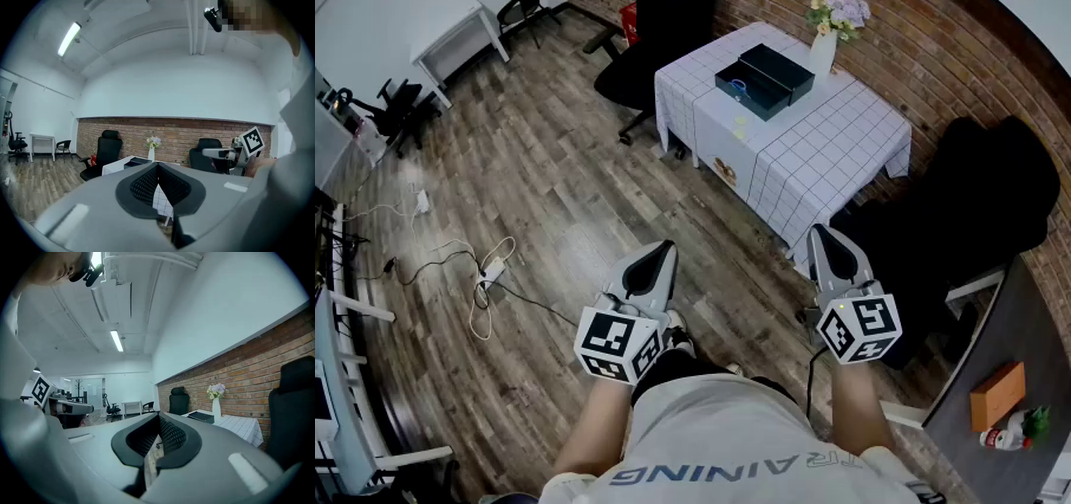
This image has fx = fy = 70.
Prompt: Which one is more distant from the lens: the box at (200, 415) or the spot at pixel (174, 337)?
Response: spot at pixel (174, 337)

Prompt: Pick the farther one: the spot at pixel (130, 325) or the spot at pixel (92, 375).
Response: spot at pixel (92, 375)

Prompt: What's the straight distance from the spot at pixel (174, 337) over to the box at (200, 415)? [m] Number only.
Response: 1.4

